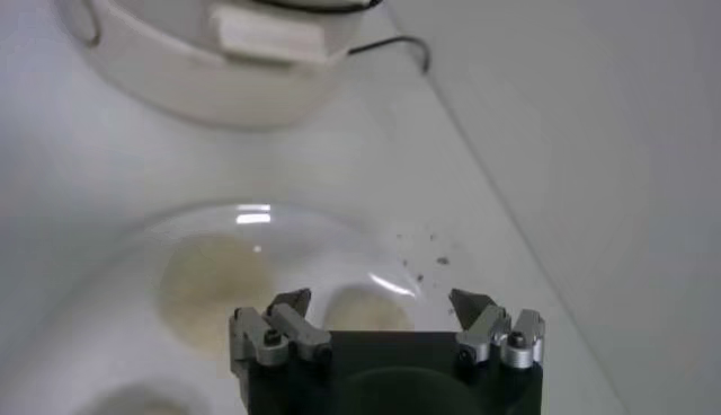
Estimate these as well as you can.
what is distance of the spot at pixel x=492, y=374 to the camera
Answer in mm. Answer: 142
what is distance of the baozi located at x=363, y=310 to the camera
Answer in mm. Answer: 330
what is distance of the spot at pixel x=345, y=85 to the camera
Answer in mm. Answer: 503
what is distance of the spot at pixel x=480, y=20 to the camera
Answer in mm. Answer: 518
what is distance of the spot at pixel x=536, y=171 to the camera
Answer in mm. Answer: 475
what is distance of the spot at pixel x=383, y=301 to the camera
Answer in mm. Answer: 341
